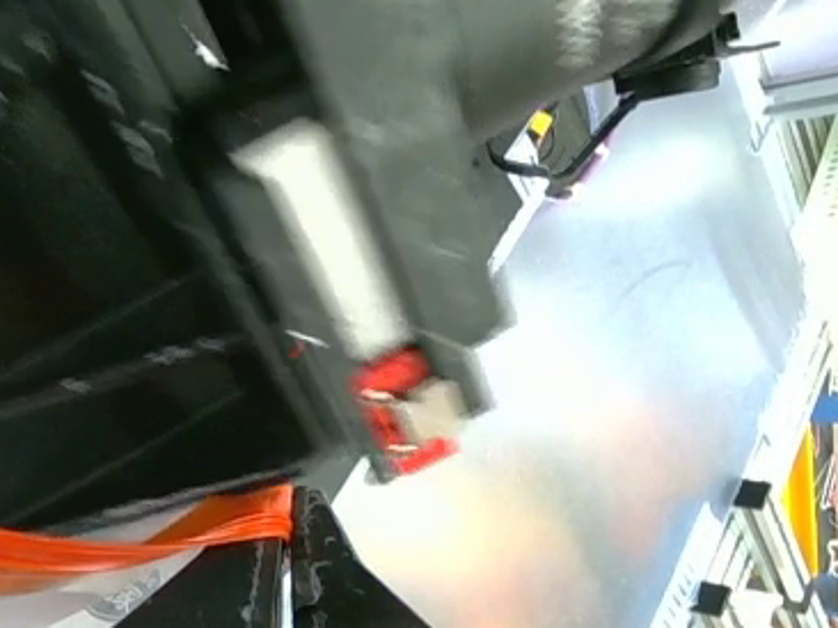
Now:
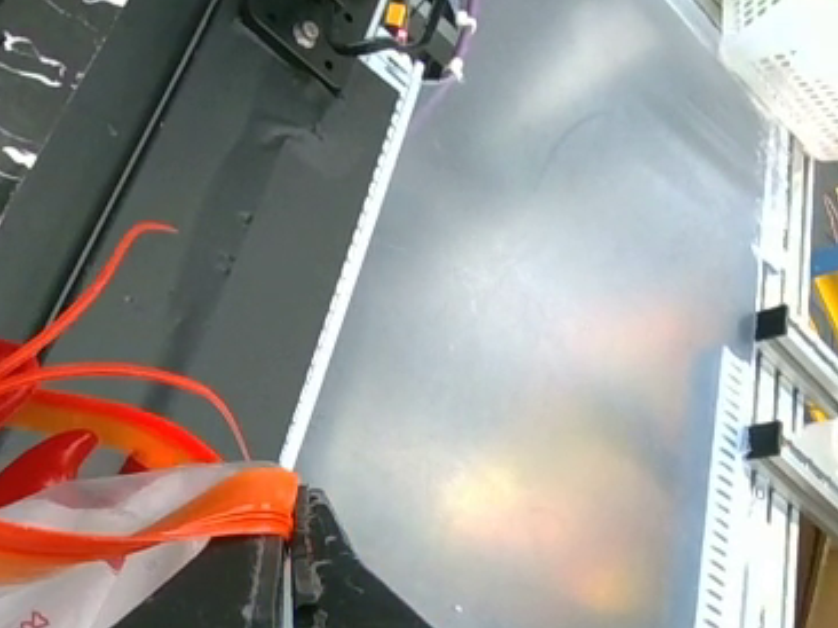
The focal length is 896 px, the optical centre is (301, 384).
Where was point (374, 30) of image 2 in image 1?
[520, 140]
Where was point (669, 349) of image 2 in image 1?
[661, 494]
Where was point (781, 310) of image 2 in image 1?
[765, 487]
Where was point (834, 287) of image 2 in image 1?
hidden
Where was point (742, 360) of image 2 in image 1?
[716, 519]
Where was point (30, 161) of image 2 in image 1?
hidden
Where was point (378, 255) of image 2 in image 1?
hidden
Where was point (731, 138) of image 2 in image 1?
[776, 313]
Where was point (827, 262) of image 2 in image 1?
hidden
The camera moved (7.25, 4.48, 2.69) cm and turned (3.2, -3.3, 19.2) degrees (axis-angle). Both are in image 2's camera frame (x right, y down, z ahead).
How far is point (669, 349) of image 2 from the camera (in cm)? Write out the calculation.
In image 1: (661, 494)
Lens distortion: small
Corrected for the turn = (661, 494) rotated by (-3.2, 3.3, -19.2) degrees = (749, 410)
Disparity in x = 749 − 669 = 80 px
Pixels from centre = 749 − 301 = 448 px
Depth = (focal length × move right − pixels from centre × move ahead) ÷ disparity = (896 × 7.25 − 448 × 2.69) ÷ 80 = (6496 − 1205.12) ÷ 80 = 5290.88 ÷ 80 = 66.1 cm
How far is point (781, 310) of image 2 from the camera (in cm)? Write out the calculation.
In image 1: (765, 487)
Lens distortion: small
Corrected for the turn = (765, 487) rotated by (-3.2, 3.3, -19.2) degrees = (850, 368)
Disparity in x = 850 − 781 = 69 px
Pixels from centre = 850 − 301 = 549 px
Depth = (focal length × move right − pixels from centre × move ahead) ÷ disparity = (896 × 7.25 − 549 × 2.69) ÷ 69 = (6496 − 1476.81) ÷ 69 = 5019.19 ÷ 69 = 72.7 cm
